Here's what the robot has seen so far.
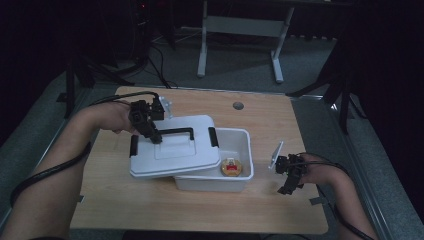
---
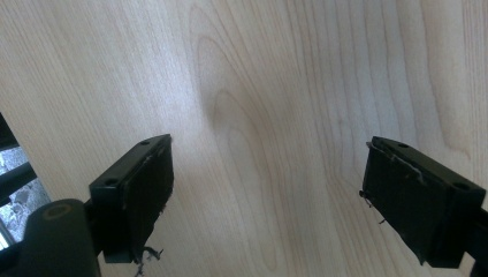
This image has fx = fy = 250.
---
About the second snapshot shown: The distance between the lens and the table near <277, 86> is 0.137 m.
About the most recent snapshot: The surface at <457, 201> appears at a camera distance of 0.062 m.
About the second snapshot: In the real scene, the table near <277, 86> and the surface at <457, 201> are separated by 0.094 m, point to point.
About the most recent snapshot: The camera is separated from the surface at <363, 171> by 0.150 m.
